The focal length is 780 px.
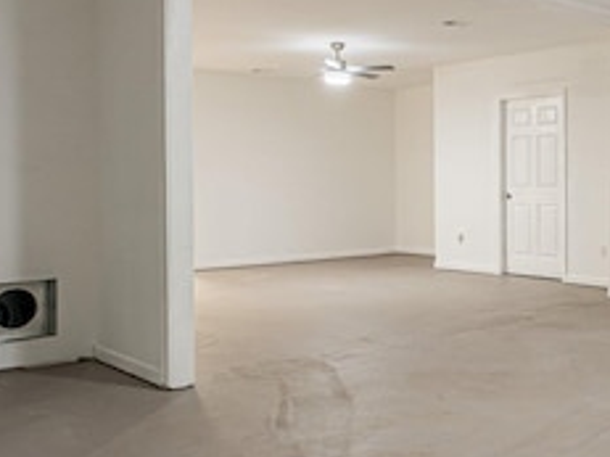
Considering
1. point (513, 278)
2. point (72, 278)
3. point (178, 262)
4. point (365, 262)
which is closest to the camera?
point (178, 262)

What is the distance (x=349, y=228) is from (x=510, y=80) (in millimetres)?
3611

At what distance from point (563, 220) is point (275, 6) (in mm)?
3896

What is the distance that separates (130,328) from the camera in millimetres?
5035

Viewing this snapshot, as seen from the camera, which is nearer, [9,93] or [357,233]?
[9,93]

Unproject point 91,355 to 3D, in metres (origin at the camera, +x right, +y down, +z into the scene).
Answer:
(-1.27, 0.79, 5.51)

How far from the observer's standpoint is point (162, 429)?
3.91m

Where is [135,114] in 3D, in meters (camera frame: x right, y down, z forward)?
(-0.91, -0.67, 4.80)

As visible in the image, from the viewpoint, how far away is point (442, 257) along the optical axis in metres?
10.1

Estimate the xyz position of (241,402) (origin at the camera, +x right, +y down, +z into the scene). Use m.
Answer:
(-0.27, 0.88, 4.26)

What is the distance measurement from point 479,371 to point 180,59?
8.03 feet

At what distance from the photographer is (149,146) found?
183 inches

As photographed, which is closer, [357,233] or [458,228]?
[458,228]

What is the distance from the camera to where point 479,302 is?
713cm

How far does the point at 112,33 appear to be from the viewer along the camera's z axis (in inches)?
201

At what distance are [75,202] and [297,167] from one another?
5.94 m

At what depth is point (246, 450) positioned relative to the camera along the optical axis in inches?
139

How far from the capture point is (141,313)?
16.0 ft

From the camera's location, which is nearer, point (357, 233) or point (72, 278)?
point (72, 278)

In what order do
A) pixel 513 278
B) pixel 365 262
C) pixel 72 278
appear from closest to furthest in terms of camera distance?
pixel 72 278 → pixel 513 278 → pixel 365 262

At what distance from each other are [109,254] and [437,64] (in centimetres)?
577

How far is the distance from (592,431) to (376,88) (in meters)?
8.88

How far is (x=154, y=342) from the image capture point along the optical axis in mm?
4717
